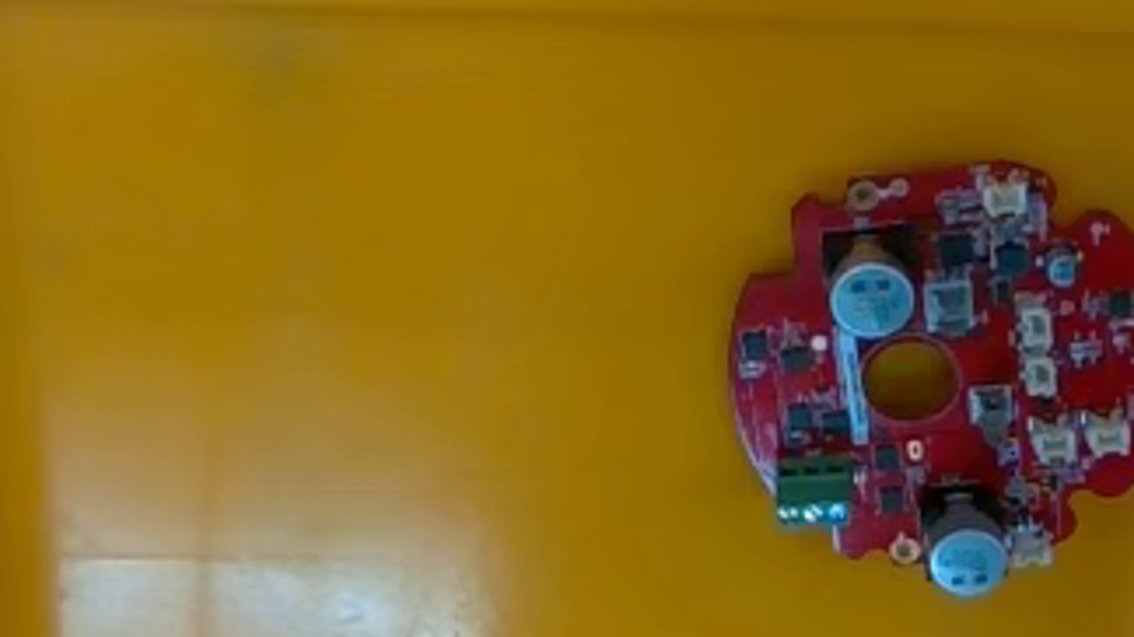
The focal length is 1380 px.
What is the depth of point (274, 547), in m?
0.298
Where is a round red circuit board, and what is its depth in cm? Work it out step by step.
Position in the image: (957, 376)
Edge pixels: (788, 269), (1133, 483)
Size in pixels = sqrt((1133 - 788)^2 + (483 - 269)^2) = 406 px
Real size ≈ 8.6 cm
Depth = focal length * real size / size in pixels = 1380 * 8.6 / 406 = 29.2 cm
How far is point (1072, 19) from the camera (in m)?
0.200
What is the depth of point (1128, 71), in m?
0.270
